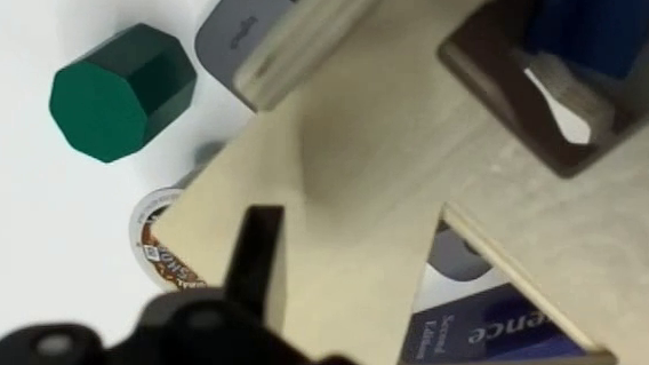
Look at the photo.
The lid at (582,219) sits 6.2 inches from the camera.
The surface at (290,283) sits 7.1 inches from the camera.
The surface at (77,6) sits 12.8 inches from the camera.
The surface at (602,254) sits 6.3 inches from the camera.
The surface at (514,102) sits 6.0 inches from the camera.
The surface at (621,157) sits 5.8 inches from the camera.
